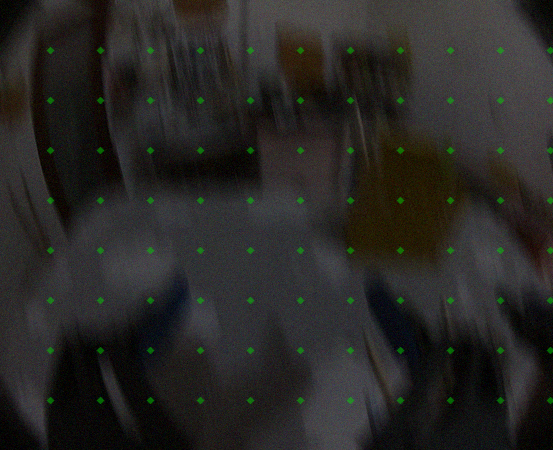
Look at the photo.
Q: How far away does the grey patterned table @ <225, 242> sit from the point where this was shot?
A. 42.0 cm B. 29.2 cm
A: B
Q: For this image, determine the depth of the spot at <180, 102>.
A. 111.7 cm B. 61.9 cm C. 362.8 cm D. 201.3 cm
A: A
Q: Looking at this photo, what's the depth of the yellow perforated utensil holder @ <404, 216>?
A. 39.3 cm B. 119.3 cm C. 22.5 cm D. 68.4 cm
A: C
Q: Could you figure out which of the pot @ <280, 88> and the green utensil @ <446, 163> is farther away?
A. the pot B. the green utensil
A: A
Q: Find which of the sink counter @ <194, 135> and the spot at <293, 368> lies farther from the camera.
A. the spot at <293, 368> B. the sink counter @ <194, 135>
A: B
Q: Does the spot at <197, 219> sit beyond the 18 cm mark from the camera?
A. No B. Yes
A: B
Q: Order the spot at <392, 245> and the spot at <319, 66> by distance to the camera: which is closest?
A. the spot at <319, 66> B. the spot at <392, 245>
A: B
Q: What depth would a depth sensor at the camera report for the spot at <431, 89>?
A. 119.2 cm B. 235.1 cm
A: A
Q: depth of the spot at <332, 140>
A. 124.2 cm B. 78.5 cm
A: A
